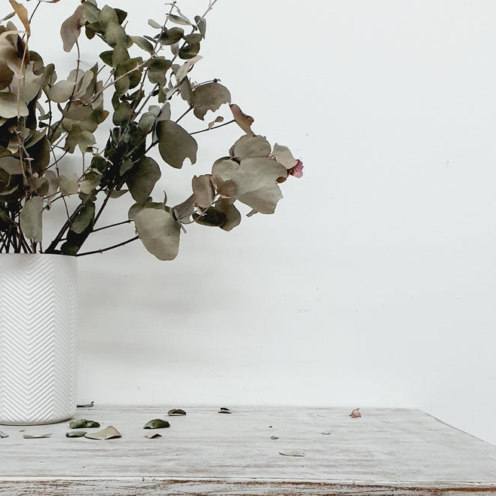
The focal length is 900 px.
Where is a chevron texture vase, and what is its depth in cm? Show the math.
Position in the image: (28, 338)
Opposite edges: (26, 424), (29, 255)
Size in pixels = √((29 − 26)² + (424 − 255)²) = 169 px
True size ≈ 20.1 cm
Distance = focal length × true size ÷ size in pixels = 900 × 20.1 ÷ 169 = 107.0 cm
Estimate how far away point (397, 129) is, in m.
1.277
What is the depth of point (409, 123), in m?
1.277
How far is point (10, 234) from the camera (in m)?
1.093
